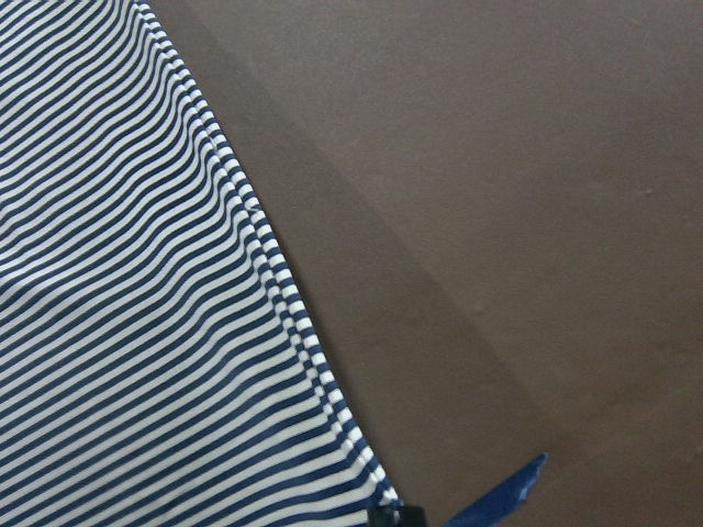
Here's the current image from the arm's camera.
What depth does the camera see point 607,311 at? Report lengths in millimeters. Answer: 187
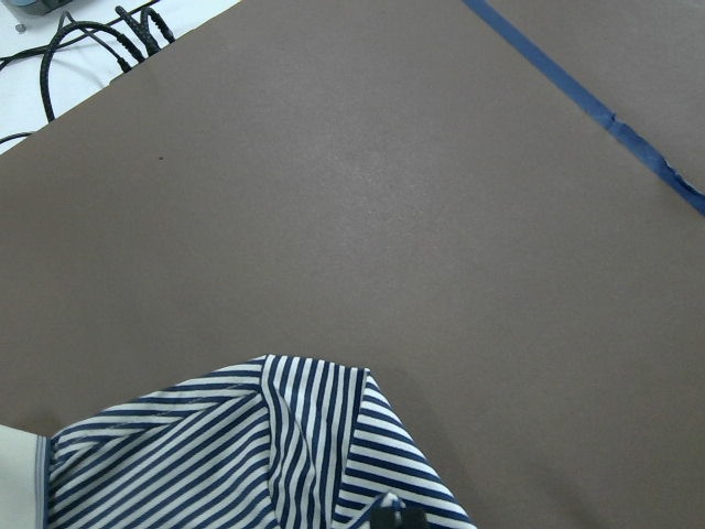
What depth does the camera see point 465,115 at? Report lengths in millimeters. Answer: 290
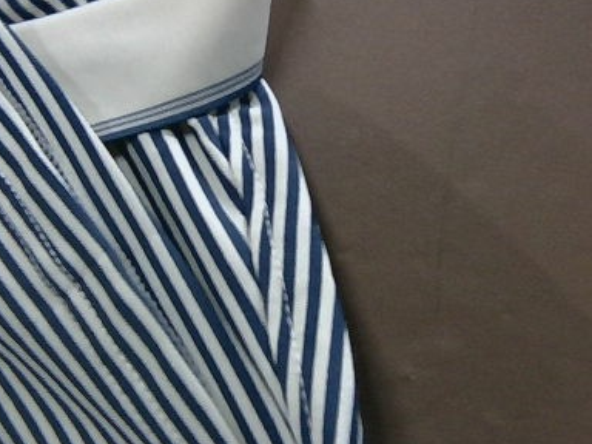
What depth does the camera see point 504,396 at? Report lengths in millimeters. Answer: 193
